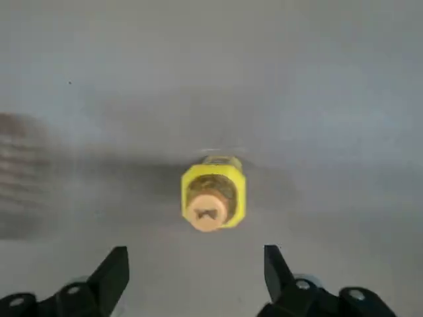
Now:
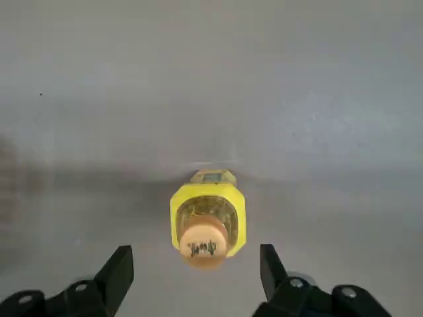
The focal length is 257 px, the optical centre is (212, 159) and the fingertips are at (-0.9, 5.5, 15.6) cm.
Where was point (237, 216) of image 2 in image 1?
[238, 193]
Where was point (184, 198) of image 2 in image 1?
[193, 175]
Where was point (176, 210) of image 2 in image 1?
[186, 185]
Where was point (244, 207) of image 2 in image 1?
[244, 186]
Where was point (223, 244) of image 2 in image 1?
[224, 212]
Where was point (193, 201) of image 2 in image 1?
[201, 178]
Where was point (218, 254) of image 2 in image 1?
[219, 219]
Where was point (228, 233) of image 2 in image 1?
[229, 205]
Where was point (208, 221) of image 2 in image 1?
[212, 194]
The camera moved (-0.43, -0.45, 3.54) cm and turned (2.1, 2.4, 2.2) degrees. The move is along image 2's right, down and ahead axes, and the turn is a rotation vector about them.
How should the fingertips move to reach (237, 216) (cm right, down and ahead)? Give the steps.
Match in image 1: (238, 193)
Lens distortion: small
Corrected for the turn = (238, 193) rotated by (-2.1, -2.4, -2.2) degrees = (229, 202)
Parallax in y = 202 − 216 = -14 px
Pixels from centre = 202 − 159 = 43 px
Depth = (focal length × move down − pixels from centre × move ahead) / parallax = (257 × (-0.45) − 43 × 3.54) / (-14) = (-115.65 − 152.22) / (-14) = -267.87 / (-14) = 19.1 cm
Right of the camera = (x − centre x) × depth / focal length = (237 − 212) × 19.1 / 257 = 1.9 cm
Down from the camera = (y − centre y) × depth / focal length = (216 − 159) × 19.1 / 257 = 4.2 cm
Offset = (right, down, depth) − fingertips = (1.9, 4.2, 19.1) − (-0.9, 5.5, 15.6) = (2.8, -1.3, 3.5) cm
Between the fingers? no
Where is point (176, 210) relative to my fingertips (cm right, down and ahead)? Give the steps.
Match in image 1: (186, 185)
Lens distortion: small
Corrected for the turn = (186, 185) rotated by (-2.1, -2.4, -2.2) degrees = (176, 196)
Parallax in y = 196 − 210 = -14 px
Pixels from centre = 196 − 159 = 37 px
Depth = (focal length × move down − pixels from centre × move ahead) / parallax = (257 × (-0.45) − 37 × 3.54) / (-14) = (-115.65 − 130.98) / (-14) = -246.63 / (-14) = 17.6 cm
Right of the camera = (x − centre x) × depth / focal length = (176 − 212) × 17.6 / 257 = -2.5 cm
Down from the camera = (y − centre y) × depth / focal length = (210 − 159) × 17.6 / 257 = 3.5 cm
Offset = (right, down, depth) − fingertips = (-2.5, 3.5, 17.6) − (-0.9, 5.5, 15.6) = (-1.6, -2.0, 2.0) cm
Between the fingers? no
